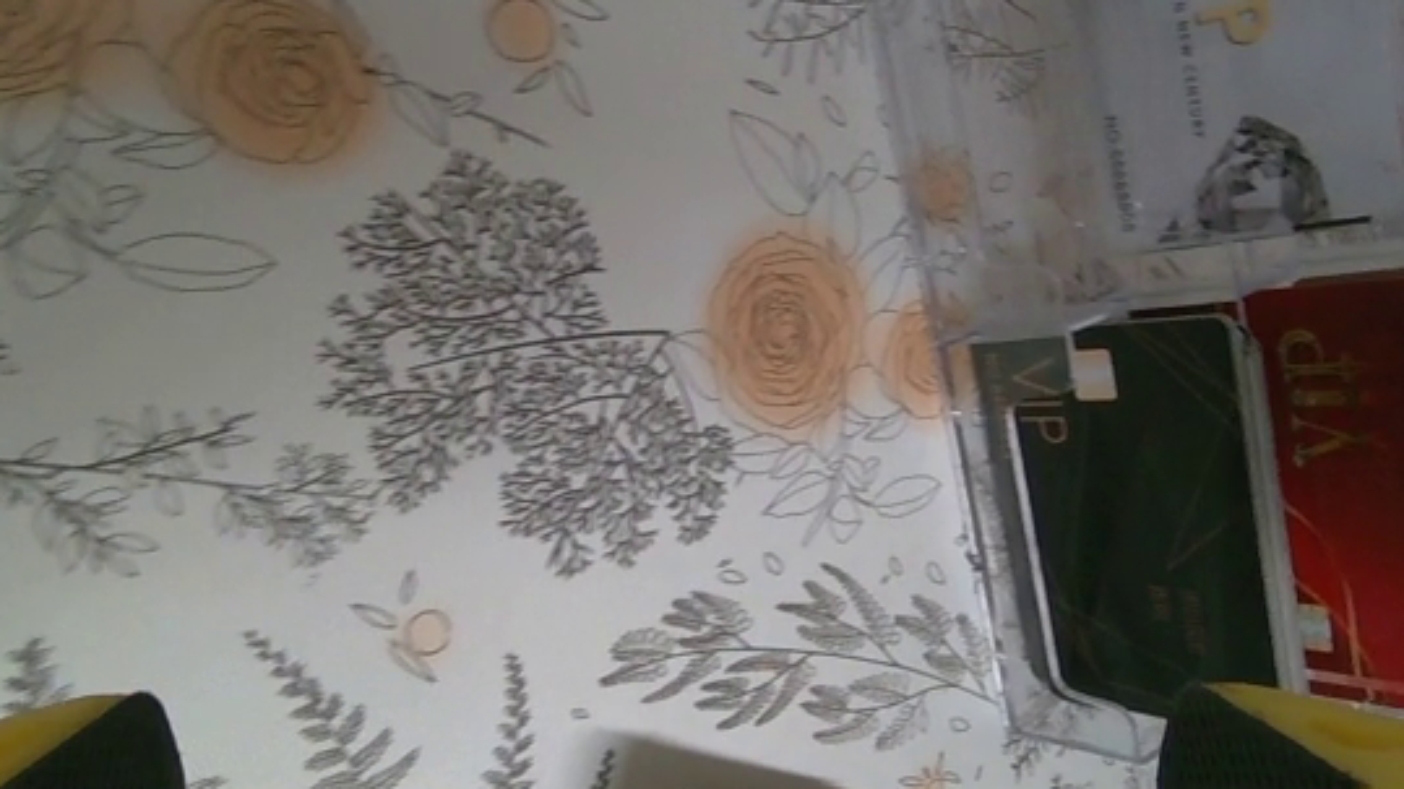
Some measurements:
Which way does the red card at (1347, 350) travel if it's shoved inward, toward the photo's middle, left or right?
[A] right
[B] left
B
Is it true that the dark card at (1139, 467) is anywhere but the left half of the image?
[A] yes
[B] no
A
